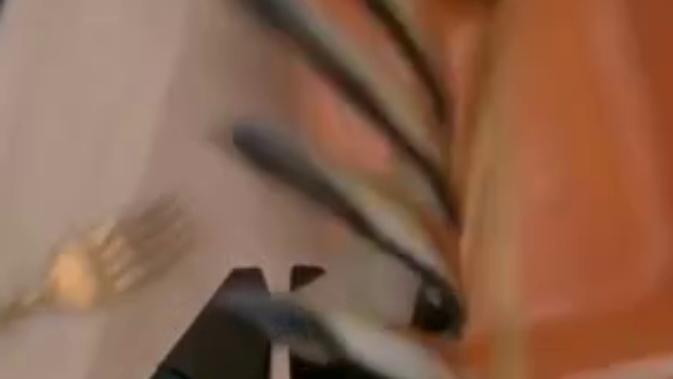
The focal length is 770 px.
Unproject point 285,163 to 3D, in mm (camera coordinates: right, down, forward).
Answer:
(-18, -9, 262)

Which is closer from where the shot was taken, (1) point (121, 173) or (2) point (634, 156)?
(1) point (121, 173)

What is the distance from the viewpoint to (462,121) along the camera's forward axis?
28.0 centimetres

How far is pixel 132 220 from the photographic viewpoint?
24.5 cm

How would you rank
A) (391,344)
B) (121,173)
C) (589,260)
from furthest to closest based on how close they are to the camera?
(589,260), (121,173), (391,344)

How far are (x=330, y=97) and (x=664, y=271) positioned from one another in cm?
12.8

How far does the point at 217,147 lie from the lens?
257 mm

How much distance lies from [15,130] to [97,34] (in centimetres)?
4.4

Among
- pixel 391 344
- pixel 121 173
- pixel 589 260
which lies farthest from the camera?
pixel 589 260

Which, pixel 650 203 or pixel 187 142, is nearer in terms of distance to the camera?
pixel 187 142

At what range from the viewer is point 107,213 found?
24.5 cm

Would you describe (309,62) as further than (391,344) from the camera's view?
Yes

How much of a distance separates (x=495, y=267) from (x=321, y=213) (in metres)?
0.062

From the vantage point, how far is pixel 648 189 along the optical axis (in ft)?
0.942

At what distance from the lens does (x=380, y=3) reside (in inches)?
10.53

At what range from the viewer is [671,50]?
27.1 cm

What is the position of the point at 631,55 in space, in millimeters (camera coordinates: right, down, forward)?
(99, -46, 285)

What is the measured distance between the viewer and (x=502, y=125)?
0.282m

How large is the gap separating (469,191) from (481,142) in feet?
0.060

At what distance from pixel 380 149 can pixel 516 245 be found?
2.26 inches

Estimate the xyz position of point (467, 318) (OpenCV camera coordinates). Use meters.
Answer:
(0.042, 0.043, 0.264)

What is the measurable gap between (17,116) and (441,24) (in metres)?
0.152

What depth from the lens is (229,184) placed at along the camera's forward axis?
25.7cm
